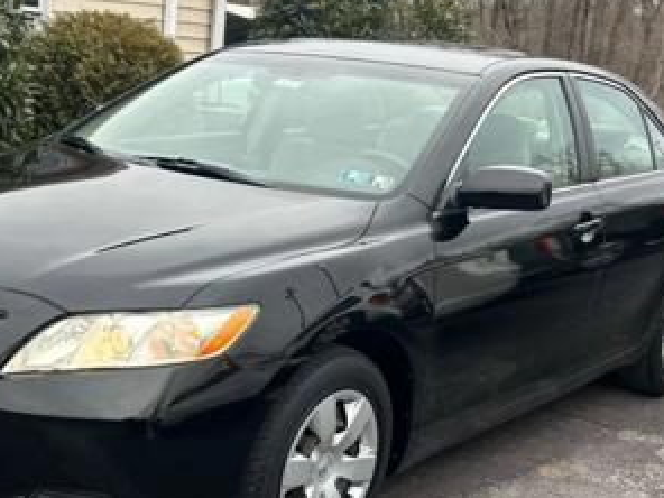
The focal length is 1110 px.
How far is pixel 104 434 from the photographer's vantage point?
2.78 metres

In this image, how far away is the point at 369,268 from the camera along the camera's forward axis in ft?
11.2

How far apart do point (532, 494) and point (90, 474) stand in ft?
6.72

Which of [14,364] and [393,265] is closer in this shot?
[14,364]

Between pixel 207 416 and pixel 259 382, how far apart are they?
0.59ft

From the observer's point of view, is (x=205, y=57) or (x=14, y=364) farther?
(x=205, y=57)

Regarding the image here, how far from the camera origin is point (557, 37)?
24212mm

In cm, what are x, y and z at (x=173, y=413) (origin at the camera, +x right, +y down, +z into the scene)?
(-41, 43, 284)

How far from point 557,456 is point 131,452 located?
2439mm

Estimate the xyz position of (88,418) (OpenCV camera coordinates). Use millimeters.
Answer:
(-618, 431, 2767)

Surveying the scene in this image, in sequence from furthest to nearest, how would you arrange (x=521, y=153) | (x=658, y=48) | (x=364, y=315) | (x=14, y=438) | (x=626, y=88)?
(x=658, y=48)
(x=626, y=88)
(x=521, y=153)
(x=364, y=315)
(x=14, y=438)

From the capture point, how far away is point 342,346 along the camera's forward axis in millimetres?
3329

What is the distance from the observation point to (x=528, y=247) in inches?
165

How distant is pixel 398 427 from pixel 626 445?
1.71m

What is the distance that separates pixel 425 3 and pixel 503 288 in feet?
29.0

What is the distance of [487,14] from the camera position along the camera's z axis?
25005 millimetres

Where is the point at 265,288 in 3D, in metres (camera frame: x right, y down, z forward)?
(-0.18, 0.11, 3.08)

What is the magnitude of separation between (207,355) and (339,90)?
1728 mm

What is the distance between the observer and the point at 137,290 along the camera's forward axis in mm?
2921

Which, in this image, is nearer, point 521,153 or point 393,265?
point 393,265

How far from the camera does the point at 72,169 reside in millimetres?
3942

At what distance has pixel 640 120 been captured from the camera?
5.54 metres

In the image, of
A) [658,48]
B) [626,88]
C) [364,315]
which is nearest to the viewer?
[364,315]
